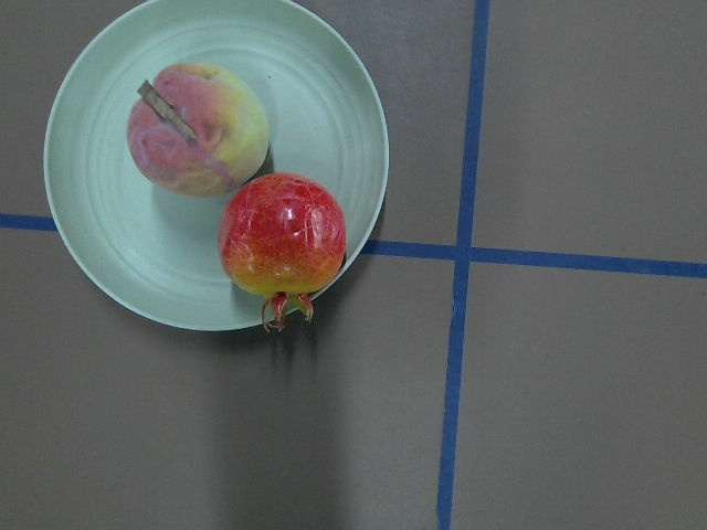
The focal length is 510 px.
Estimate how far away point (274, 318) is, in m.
0.33
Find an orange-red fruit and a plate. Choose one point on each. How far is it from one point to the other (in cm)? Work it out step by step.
Orange-red fruit: at (283, 225), depth ≈ 28.5 cm
Plate: at (140, 240), depth ≈ 35.8 cm
Difference across the image ≈ 11.0 cm
Depth difference = 35.8 − 28.5 = 7.3 cm
Straight-line distance = √(difference across the image² + depth difference²) = √(11.0² + 7.3²) = 13.2 cm
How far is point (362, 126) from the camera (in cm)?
34.7
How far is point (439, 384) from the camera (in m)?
0.36
